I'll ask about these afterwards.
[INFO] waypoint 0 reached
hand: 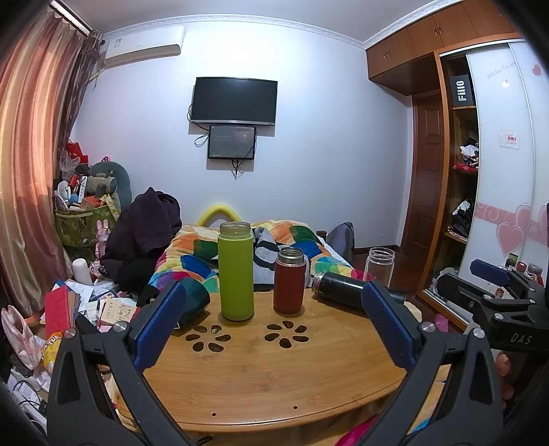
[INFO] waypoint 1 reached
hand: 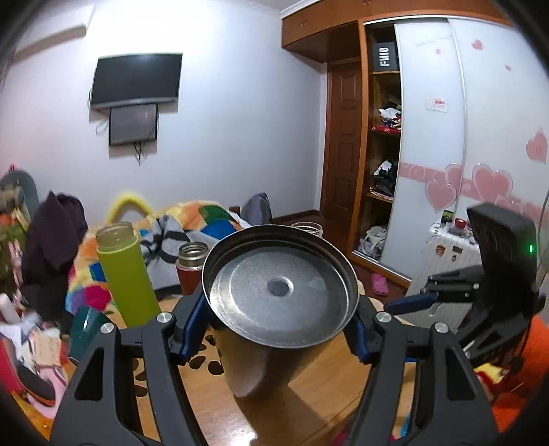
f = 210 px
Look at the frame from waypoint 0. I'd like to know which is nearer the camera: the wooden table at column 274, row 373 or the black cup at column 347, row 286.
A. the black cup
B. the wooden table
B. the wooden table
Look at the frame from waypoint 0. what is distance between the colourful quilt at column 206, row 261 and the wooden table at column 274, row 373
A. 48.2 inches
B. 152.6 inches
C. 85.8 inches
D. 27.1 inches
D. 27.1 inches
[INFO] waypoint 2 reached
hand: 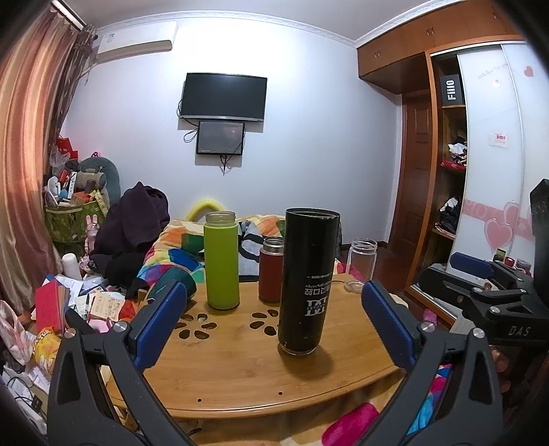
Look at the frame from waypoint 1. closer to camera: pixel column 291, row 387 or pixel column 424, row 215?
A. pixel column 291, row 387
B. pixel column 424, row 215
A. pixel column 291, row 387
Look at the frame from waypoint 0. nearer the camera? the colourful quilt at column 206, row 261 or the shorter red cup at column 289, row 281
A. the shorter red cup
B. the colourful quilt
A. the shorter red cup
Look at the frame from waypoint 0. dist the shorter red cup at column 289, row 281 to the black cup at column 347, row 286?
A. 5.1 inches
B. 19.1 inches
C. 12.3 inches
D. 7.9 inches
A. 5.1 inches
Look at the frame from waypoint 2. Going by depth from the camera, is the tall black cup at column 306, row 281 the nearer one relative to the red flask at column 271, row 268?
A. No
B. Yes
B. Yes
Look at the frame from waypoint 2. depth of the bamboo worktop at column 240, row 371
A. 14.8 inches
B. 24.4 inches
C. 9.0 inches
C. 9.0 inches
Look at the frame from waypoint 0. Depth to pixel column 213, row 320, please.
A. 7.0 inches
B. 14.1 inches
B. 14.1 inches
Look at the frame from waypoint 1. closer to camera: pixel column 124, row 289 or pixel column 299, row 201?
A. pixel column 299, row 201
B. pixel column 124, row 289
B. pixel column 124, row 289
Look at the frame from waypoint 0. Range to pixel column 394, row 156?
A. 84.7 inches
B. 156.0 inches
A. 84.7 inches
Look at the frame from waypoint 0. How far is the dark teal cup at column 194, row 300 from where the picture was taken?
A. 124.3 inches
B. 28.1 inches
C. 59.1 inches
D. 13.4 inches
D. 13.4 inches
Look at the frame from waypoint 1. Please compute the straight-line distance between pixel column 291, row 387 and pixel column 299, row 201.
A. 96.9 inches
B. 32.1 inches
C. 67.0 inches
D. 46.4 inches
A. 96.9 inches
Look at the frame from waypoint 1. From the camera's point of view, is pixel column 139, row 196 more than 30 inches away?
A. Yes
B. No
A. Yes
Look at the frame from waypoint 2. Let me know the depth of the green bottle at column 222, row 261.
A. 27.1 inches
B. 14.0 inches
B. 14.0 inches
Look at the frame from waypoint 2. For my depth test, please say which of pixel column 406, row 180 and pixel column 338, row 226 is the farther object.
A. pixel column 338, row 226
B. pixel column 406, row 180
B. pixel column 406, row 180
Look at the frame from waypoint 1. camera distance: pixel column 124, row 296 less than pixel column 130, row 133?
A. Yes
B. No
A. Yes
